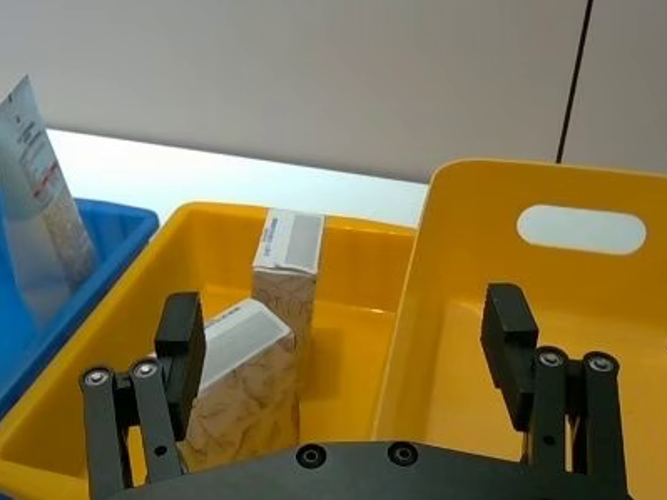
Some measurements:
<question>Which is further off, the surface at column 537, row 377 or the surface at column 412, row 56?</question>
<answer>The surface at column 412, row 56.</answer>
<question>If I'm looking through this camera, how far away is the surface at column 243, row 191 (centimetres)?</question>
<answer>It's 62.6 centimetres away.</answer>
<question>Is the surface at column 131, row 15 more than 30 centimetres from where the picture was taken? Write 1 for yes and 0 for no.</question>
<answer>1</answer>
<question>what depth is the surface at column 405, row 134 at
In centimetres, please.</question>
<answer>The surface at column 405, row 134 sits about 62.5 centimetres away.</answer>
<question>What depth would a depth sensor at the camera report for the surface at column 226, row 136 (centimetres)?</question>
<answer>Roughly 67.9 centimetres from the viewpoint.</answer>
